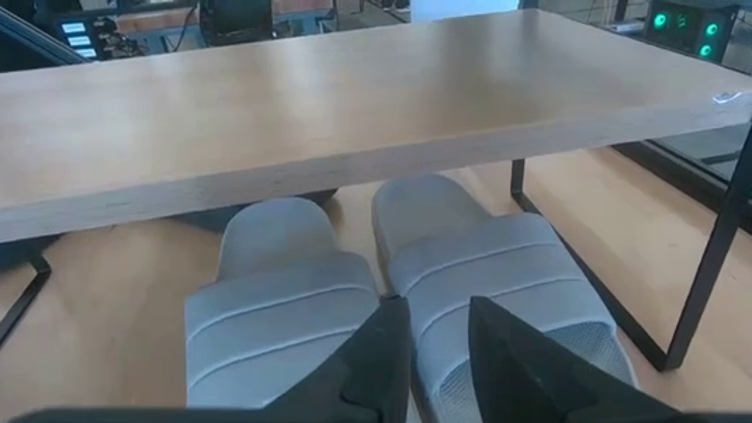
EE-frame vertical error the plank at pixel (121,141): 36 mm up
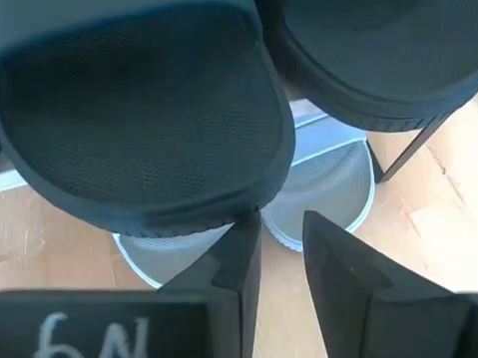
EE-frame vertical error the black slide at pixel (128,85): 48 mm up
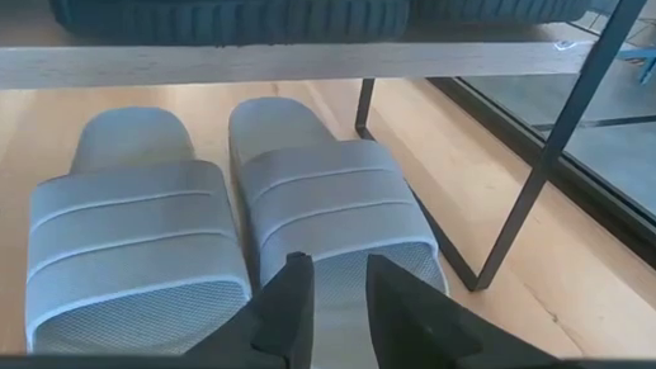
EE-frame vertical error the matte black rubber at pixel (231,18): 67 mm up
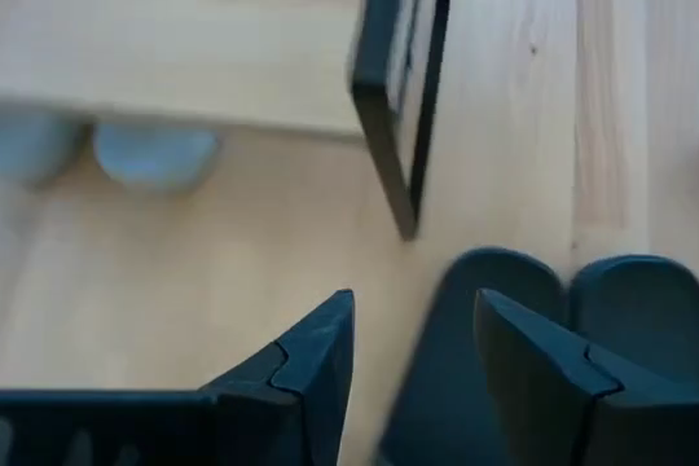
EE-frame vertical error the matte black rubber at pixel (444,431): 121 mm down
